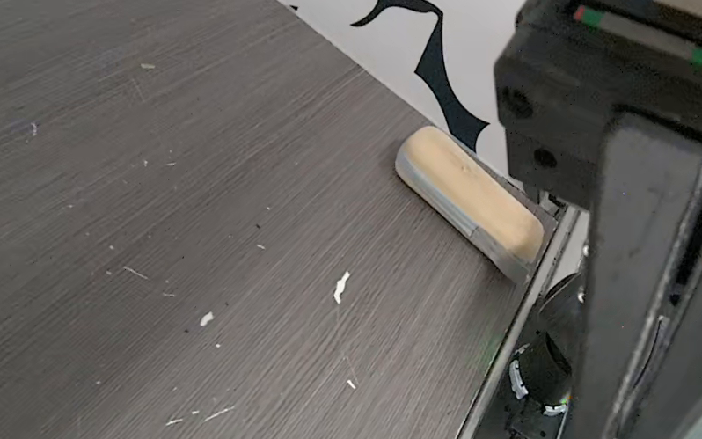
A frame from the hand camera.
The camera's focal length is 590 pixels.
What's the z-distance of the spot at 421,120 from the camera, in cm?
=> The spot at 421,120 lies at roughly 74.3 cm from the camera.
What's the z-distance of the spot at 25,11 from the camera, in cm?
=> The spot at 25,11 lies at roughly 63.5 cm from the camera.
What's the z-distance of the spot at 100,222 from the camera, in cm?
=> The spot at 100,222 lies at roughly 51.9 cm from the camera.
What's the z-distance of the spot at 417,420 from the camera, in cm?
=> The spot at 417,420 lies at roughly 48.4 cm from the camera.
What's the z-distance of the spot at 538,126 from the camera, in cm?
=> The spot at 538,126 lies at roughly 12.1 cm from the camera.
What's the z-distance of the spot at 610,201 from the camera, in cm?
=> The spot at 610,201 lies at roughly 9.5 cm from the camera.
